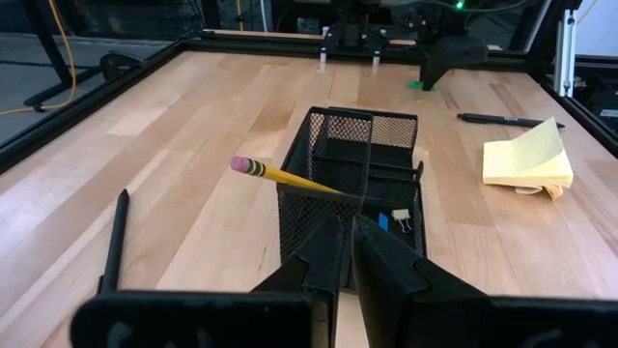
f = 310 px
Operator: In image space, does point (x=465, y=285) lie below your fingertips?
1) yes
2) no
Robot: 1)
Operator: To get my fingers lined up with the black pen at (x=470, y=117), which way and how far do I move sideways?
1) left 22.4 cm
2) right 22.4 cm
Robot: 2)
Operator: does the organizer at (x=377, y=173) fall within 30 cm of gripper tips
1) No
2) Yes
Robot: 2)
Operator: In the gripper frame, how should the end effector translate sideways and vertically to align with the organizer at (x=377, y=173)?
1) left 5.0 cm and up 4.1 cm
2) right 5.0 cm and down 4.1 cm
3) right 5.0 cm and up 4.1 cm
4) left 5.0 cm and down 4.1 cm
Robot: 2)
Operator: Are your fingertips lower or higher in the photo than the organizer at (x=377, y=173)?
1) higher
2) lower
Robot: 2)
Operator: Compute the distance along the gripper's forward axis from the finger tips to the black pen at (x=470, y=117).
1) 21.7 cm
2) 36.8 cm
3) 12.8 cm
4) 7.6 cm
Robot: 2)
